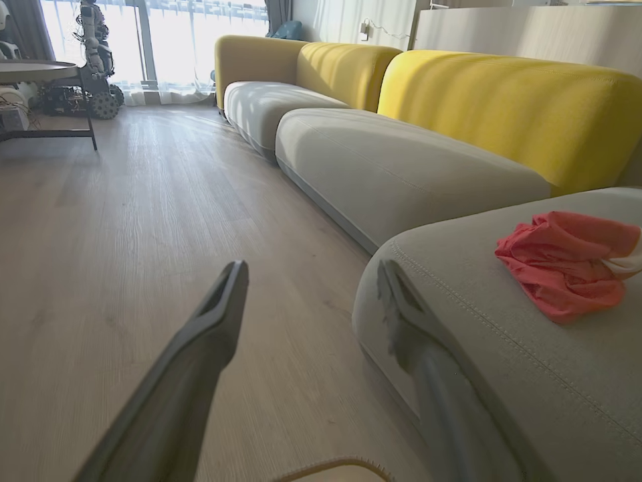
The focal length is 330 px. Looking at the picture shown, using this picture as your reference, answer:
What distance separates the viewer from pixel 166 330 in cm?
79.3

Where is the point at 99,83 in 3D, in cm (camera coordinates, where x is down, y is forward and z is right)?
(-124.2, 249.1, -174.4)

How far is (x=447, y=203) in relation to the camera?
0.847 meters

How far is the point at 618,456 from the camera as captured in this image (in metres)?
0.309

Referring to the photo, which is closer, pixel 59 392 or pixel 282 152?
pixel 59 392

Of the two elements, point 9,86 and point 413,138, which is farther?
point 9,86

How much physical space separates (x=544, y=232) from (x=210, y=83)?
3693 millimetres

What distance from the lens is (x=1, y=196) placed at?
1311 millimetres

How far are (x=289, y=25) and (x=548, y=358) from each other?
3.593 meters

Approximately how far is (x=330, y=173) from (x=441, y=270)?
0.771m

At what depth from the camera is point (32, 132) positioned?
1.761 meters

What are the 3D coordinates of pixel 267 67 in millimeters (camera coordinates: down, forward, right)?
(-1405, 2603, -435)

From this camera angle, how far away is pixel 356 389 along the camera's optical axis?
700 millimetres

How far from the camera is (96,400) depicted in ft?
2.066

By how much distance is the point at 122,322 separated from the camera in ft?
2.641

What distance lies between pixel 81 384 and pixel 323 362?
49.9 centimetres

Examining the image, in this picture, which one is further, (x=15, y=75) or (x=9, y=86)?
(x=9, y=86)

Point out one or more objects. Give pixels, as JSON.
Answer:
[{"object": "windows", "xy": [163, 40]}]
